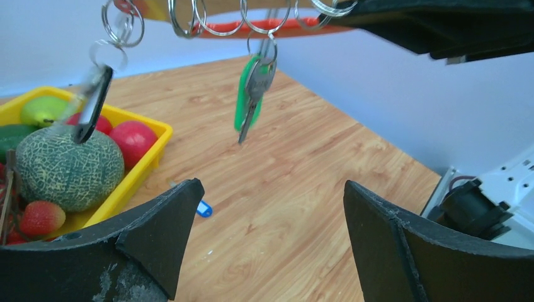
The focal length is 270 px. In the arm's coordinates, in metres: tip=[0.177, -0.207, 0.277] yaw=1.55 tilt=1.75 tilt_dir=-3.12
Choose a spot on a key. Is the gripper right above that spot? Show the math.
Key: at (260, 78)
Going straight down, the gripper lands: below the image
Gap right in the image ≈ -0.016 m
Gap up in the image ≈ 0.030 m
Image right, in the arm's axes = (cos(yaw), sin(yaw)) = (cos(1.55), sin(1.55)) = (0.021, 1.000)
Image up, in the arm's axes = (-sin(yaw), cos(yaw)) = (-1.000, 0.021)
Move = gap right · image right + gap up · image up = -0.016 · (0.021, 1.000) + 0.030 · (-1.000, 0.021) = (-0.030, -0.015) m
Target = tip + move = (0.177, -0.207) + (-0.030, -0.015) = (0.147, -0.222) m
Distance to move = √((-0.030)² + (-0.015)²) = 0.034 m
Lined up (within 0.02 m)? 0.034 ≥ 0.02, so no
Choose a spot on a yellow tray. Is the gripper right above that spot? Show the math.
Yellow tray: at (126, 185)
Going straight down, the gripper lands: below the image
Gap right in the image ≈ -0.155 m
Gap up in the image ≈ 0.152 m
Image right, in the arm's axes = (cos(yaw), sin(yaw)) = (cos(1.55), sin(1.55)) = (0.021, 1.000)
Image up, in the arm's axes = (-sin(yaw), cos(yaw)) = (-1.000, 0.021)
Move = gap right · image right + gap up · image up = -0.155 · (0.021, 1.000) + 0.152 · (-1.000, 0.021) = (-0.155, -0.152) m
Target = tip + move = (0.177, -0.207) + (-0.155, -0.152) = (0.022, -0.359) m
Distance to move = √((-0.155)² + (-0.152)²) = 0.217 m
Lined up (within 0.02 m)? 0.217 ≥ 0.02, so no
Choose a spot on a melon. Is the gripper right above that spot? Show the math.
Melon: at (71, 172)
Going straight down, the gripper lands: below the image
Gap right in the image ≈ -0.204 m
Gap up in the image ≈ 0.125 m
Image right, in the arm's axes = (cos(yaw), sin(yaw)) = (cos(1.55), sin(1.55)) = (0.021, 1.000)
Image up, in the arm's axes = (-sin(yaw), cos(yaw)) = (-1.000, 0.021)
Move = gap right · image right + gap up · image up = -0.204 · (0.021, 1.000) + 0.125 · (-1.000, 0.021) = (-0.129, -0.201) m
Target = tip + move = (0.177, -0.207) + (-0.129, -0.201) = (0.048, -0.408) m
Distance to move = √((-0.129)² + (-0.201)²) = 0.239 m
Lined up (within 0.02 m)? 0.239 ≥ 0.02, so no
